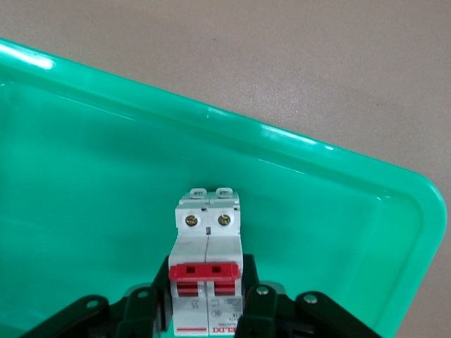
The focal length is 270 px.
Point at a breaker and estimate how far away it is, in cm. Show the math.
Pixel: (208, 272)
Edges: (168, 261), (242, 261)
Size in pixels = 242 - 168 = 74 px
Actual size ≈ 3.7 cm
Distance from the camera = focal length * actual size / size in pixels = 270 * 3.7 / 74 = 13.5 cm
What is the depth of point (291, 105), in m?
0.183
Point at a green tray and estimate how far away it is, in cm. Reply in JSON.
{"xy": [416, 211], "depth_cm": 17.1}
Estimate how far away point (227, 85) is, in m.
0.181
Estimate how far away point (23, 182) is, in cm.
19.3
